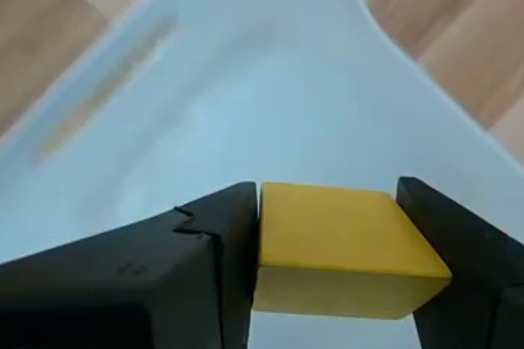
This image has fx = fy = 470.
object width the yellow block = 1.2 in
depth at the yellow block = 3.0 in
